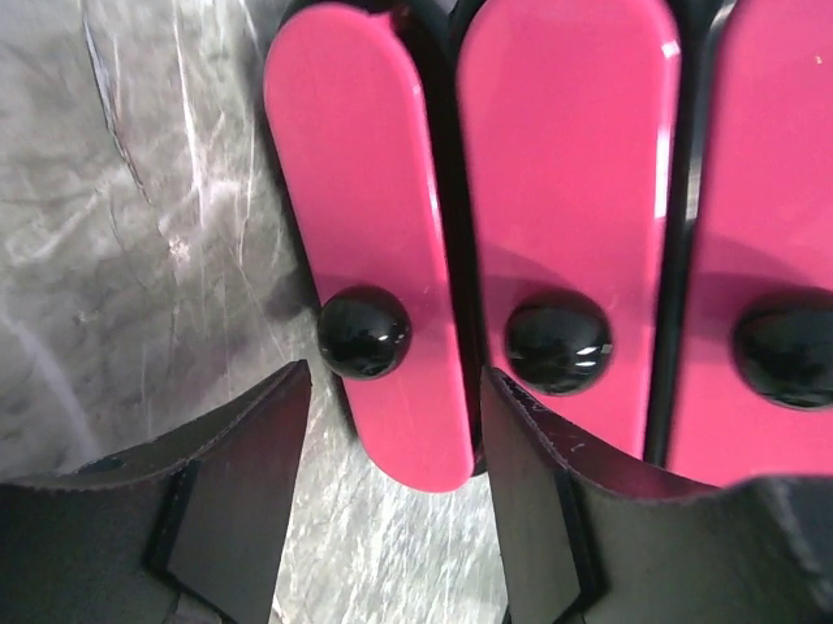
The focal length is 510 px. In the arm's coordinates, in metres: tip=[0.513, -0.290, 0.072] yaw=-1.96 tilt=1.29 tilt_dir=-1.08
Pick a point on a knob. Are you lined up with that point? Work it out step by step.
Knob: at (362, 324)
Spot straight below the gripper: (357, 372)
Gap right in the image ≈ -0.001 m
Gap up in the image ≈ 0.015 m
Image right, in the arm's axes = (cos(yaw), sin(yaw)) = (cos(-1.96), sin(-1.96)) = (-0.379, -0.925)
Image up, in the arm's axes = (-sin(yaw), cos(yaw)) = (0.925, -0.379)
Move = gap right × image right + gap up × image up = -0.001 × (-0.379, -0.925) + 0.015 × (0.925, -0.379) = (0.014, -0.005) m
New position = tip + move = (0.513, -0.290) + (0.014, -0.005) = (0.527, -0.295) m
Distance to move = √(0.014² + (-0.005)²) = 0.015 m
Lined up (within 0.02 m)? 0.015 < 0.02, so yes
